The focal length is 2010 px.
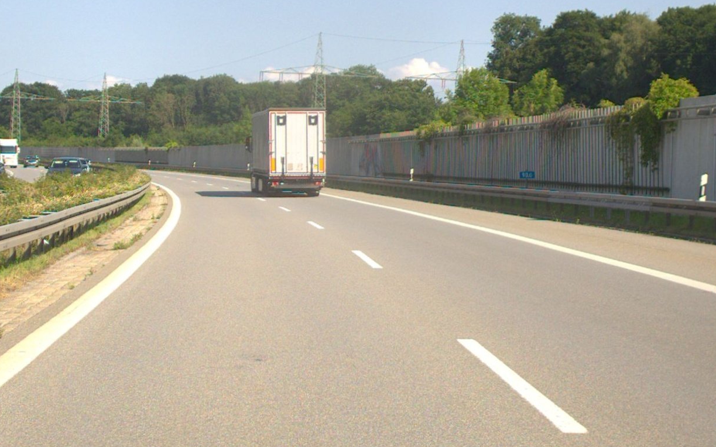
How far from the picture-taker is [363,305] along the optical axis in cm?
2116

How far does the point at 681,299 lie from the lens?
72.9 feet

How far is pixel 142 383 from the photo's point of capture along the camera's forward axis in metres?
13.9

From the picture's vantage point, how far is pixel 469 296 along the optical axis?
22.6 m

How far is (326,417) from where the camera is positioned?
11.9 m

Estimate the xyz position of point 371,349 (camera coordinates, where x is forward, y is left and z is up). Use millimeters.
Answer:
(16303, -111, -1017)

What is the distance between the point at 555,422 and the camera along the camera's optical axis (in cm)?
1176

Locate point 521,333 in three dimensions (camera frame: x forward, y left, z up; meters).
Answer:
(17.86, -1.45, -0.97)

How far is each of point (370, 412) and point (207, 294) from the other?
11.1m

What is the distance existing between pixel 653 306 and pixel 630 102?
3771 centimetres

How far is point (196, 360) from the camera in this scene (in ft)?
50.6

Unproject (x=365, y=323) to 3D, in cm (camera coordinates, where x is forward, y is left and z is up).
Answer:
(1883, -7, -93)

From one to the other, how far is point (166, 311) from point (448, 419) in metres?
8.69

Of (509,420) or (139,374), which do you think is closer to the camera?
(509,420)

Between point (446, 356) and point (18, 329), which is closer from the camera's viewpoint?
point (446, 356)

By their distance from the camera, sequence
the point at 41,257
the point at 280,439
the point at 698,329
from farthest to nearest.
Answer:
the point at 41,257, the point at 698,329, the point at 280,439

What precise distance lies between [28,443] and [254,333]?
6.79m

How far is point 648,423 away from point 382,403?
5.67 feet

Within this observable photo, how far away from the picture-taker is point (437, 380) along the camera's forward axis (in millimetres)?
14021

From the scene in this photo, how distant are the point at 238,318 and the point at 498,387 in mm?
5956

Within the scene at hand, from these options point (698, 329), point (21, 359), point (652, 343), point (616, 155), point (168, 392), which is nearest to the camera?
point (168, 392)

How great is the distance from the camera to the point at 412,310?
20.5 m
